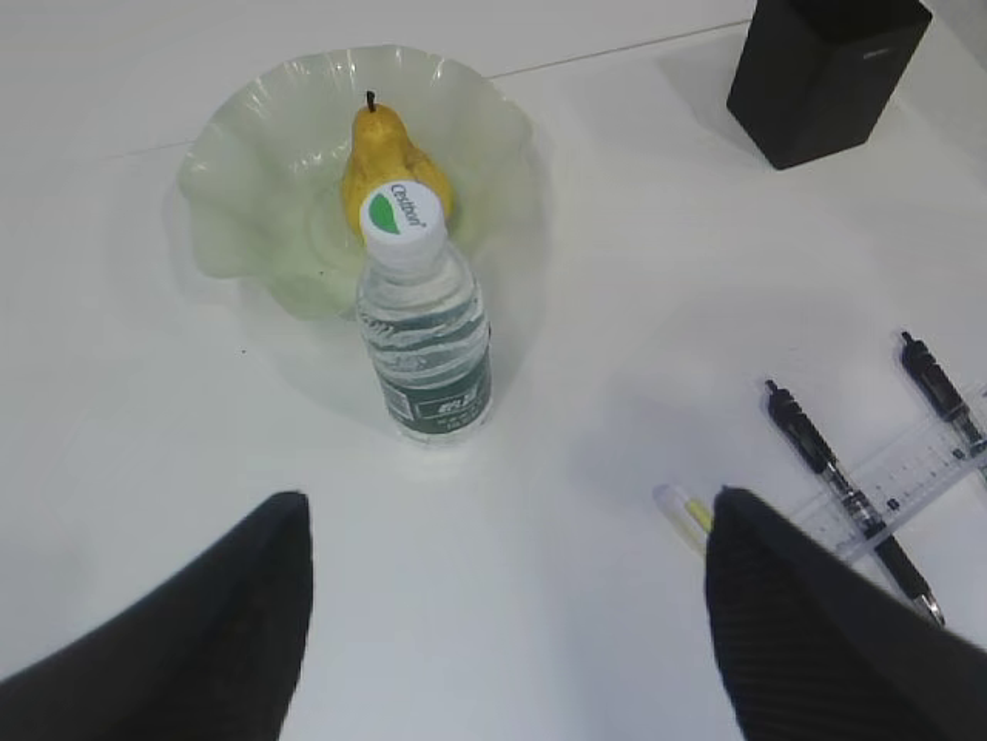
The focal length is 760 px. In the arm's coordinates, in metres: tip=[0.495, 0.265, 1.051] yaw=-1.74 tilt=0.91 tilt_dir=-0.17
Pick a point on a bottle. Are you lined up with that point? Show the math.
Bottle: pixel (420, 301)
Where the gripper would land, going straight down: (500, 717)
Offset right in the image ≈ -0.034 m
Offset up in the image ≈ 0.141 m
Image right, in the arm's axes = (cos(yaw), sin(yaw)) = (cos(-1.74), sin(-1.74)) = (-0.168, -0.986)
Image up, in the arm's axes = (-sin(yaw), cos(yaw)) = (0.986, -0.168)
Move = offset right × image right + offset up × image up = -0.034 × (-0.168, -0.986) + 0.141 × (0.986, -0.168) = (0.145, 0.010) m
Target = tip + move = (0.495, 0.265) + (0.145, 0.010) = (0.640, 0.275) m
Distance to move = √(0.145² + 0.010²) = 0.145 m
Lined up (within 0.02 m)? 0.145 ≥ 0.02, so no
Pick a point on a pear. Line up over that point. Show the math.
Pear: pixel (386, 155)
Where the gripper would land, going straight down: (500, 717)
Offset right in the image ≈ -0.067 m
Offset up in the image ≈ 0.286 m
Image right, in the arm's axes = (cos(yaw), sin(yaw)) = (cos(-1.74), sin(-1.74)) = (-0.168, -0.986)
Image up, in the arm's axes = (-sin(yaw), cos(yaw)) = (0.986, -0.168)
Move = offset right × image right + offset up × image up = -0.067 × (-0.168, -0.986) + 0.286 × (0.986, -0.168) = (0.293, 0.018) m
Target = tip + move = (0.495, 0.265) + (0.293, 0.018) = (0.788, 0.283) m
Distance to move = √(0.293² + 0.018²) = 0.294 m
Lined up before the move (within 0.02 m)? 0.294 ≥ 0.02, so no
